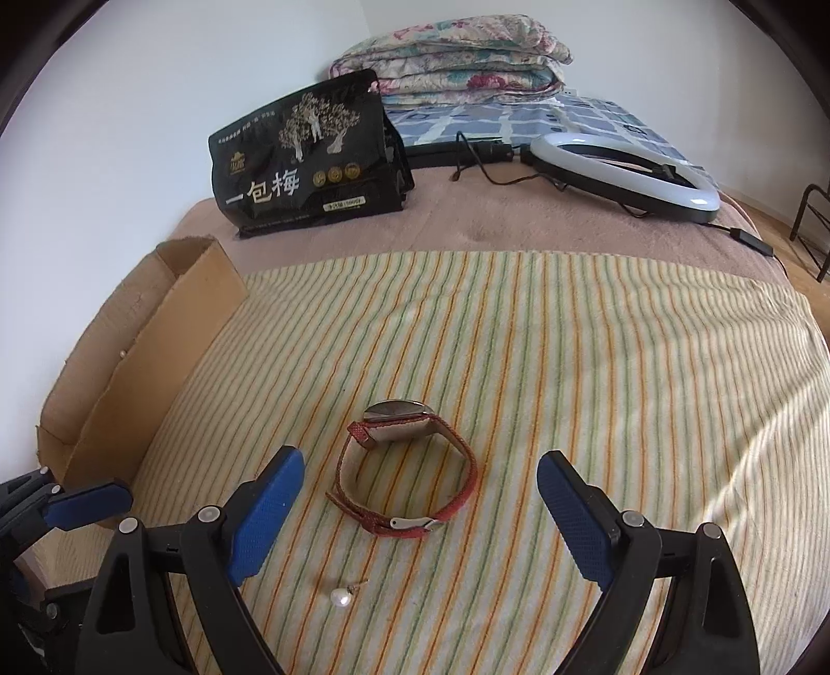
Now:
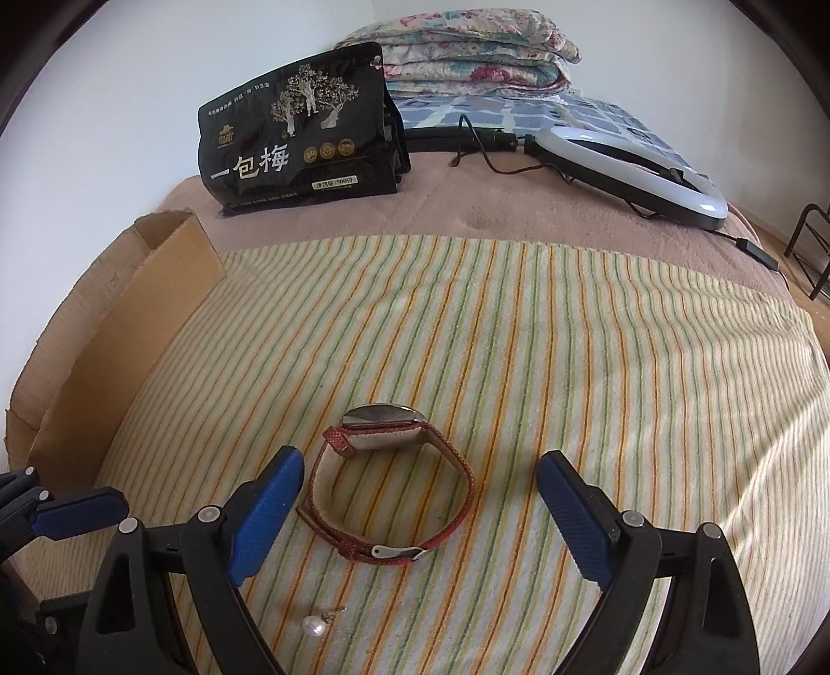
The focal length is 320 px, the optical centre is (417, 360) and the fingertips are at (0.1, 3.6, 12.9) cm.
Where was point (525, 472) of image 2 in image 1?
[522, 455]
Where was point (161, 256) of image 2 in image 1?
[189, 280]
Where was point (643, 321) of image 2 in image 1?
[631, 317]
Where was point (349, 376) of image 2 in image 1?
[367, 380]
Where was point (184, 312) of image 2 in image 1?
[212, 330]
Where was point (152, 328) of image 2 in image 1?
[183, 346]
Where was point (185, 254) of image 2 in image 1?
[210, 277]
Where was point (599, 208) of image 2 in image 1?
[593, 212]
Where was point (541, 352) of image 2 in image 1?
[535, 351]
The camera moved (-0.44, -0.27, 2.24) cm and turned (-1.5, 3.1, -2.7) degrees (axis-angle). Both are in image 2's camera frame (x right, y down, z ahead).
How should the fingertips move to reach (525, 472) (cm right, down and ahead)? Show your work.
Same point in image 1: (522, 455)
Lens distortion: small
With the camera's turn undone = (522, 455) rotated by (1.5, -3.1, 2.7) degrees = (498, 449)
Disparity in x = 498 - 525 = -27 px
Pixels from centre = 498 - 417 = 81 px
Depth = (focal length · move right - pixels from centre · move ahead) / disparity = (320 · (-0.44) - 81 · 2.24) / (-27) = (-140.8 - 181.44) / (-27) = -322.24 / (-27) = 11.9 cm
Right of the camera ≈ 4.4 cm
Down from the camera ≈ 4.5 cm
From the fingertips = (right, down, depth) - fingertips = (4.4, 4.5, 11.9) - (0.1, 3.6, 12.9) = (4.3, 0.9, -1.0) cm
Would the fingertips close on that exact spot? maybe
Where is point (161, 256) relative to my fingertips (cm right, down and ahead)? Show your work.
Same point in image 1: (189, 280)
Lens distortion: too large to triangulate
Depth ≈ 15.5 cm
Right of the camera ≈ -17.2 cm
Down from the camera ≈ -7.0 cm
From the fingertips = (right, down, depth) - fingertips = (-17.2, -7.0, 15.5) - (0.1, 3.6, 12.9) = (-17.3, -10.6, 2.6) cm
Would the fingertips close on that exact spot? no
